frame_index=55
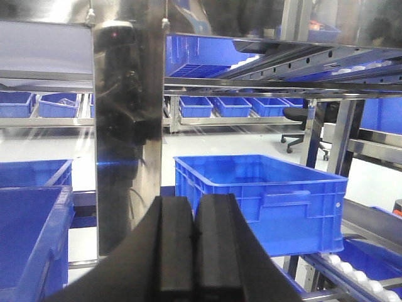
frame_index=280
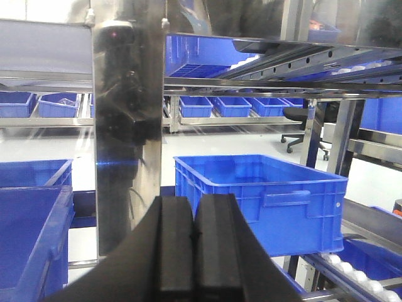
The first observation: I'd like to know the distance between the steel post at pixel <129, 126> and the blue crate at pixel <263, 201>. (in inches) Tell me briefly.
Just about 19.6in.

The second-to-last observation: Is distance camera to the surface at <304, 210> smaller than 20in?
No.

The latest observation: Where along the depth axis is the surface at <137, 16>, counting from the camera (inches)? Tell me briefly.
The camera is 6.6in from the surface at <137, 16>.

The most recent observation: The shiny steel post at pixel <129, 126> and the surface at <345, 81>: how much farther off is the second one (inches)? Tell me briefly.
Around 18.2in, I think.

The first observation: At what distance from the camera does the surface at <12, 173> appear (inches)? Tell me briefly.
34.0in, roughly.

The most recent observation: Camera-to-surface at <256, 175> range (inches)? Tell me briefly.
Roughly 41.8in from the viewpoint.

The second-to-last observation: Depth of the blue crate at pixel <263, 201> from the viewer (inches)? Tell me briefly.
Maybe 24.7in.

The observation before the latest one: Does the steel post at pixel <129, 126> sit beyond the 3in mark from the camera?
Yes.

